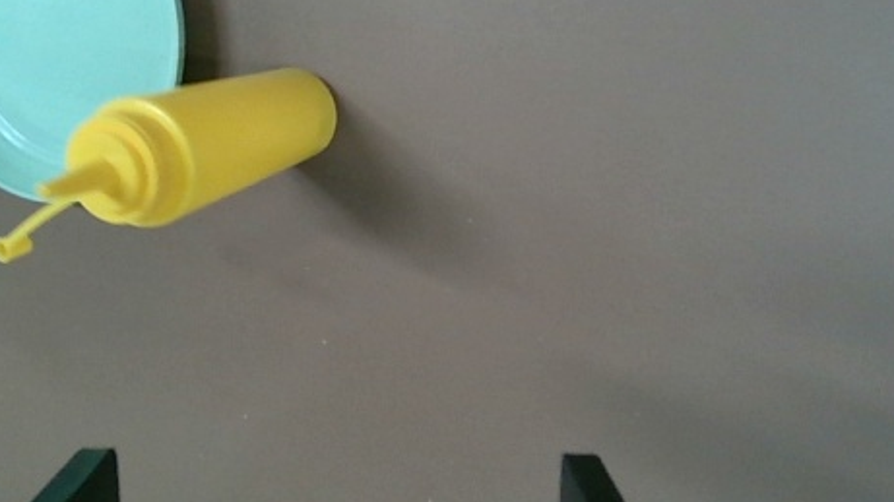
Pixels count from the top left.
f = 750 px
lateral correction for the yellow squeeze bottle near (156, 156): Left
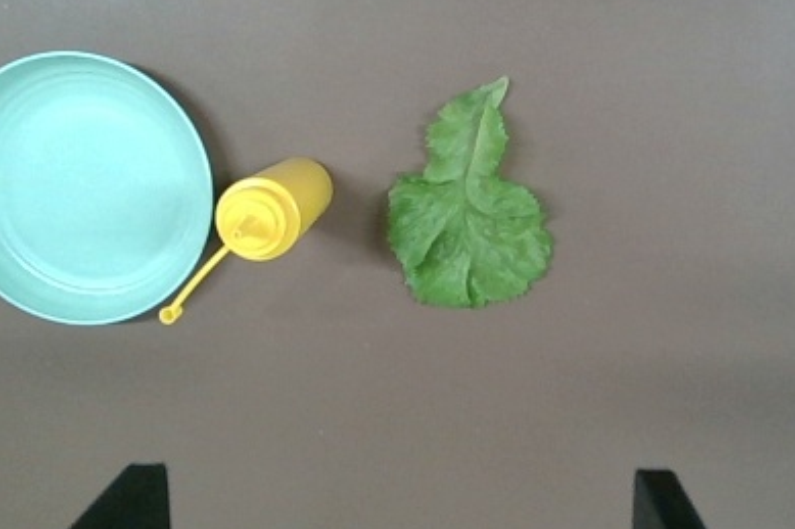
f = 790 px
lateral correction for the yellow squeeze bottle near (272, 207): Left
